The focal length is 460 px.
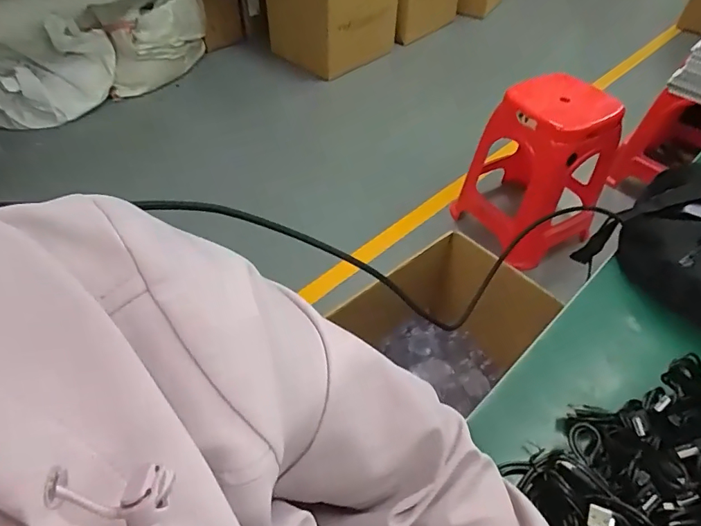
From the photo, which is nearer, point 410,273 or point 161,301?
point 161,301

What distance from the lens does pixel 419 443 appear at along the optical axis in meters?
0.268

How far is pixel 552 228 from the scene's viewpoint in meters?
1.505

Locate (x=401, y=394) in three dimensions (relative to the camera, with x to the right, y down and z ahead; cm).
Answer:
(2.9, 7.5, 26.4)

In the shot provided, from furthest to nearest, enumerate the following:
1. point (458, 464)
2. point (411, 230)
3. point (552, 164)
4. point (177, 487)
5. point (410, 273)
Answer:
point (411, 230) > point (552, 164) > point (410, 273) > point (458, 464) > point (177, 487)

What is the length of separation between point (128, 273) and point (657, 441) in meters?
0.385

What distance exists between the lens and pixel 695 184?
496 millimetres

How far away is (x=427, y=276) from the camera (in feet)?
3.711

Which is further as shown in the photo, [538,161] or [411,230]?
[411,230]

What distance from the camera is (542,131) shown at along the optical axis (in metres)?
1.317

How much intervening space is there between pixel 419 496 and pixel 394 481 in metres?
0.017

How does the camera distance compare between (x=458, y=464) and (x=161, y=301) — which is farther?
(x=458, y=464)

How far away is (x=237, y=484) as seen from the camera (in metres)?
0.164

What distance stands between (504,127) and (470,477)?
4.303ft

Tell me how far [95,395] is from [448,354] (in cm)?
114.7

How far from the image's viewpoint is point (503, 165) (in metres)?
1.781

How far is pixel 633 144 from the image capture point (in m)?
1.760

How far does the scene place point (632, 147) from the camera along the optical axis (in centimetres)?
176.9

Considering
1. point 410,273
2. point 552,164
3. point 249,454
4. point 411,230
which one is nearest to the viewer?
point 249,454

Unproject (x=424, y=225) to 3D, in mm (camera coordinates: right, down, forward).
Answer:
(277, -141, 1731)

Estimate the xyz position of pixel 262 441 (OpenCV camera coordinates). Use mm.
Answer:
(-32, 65, 169)

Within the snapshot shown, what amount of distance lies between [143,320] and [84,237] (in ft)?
0.123

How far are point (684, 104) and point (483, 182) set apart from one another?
0.737 m
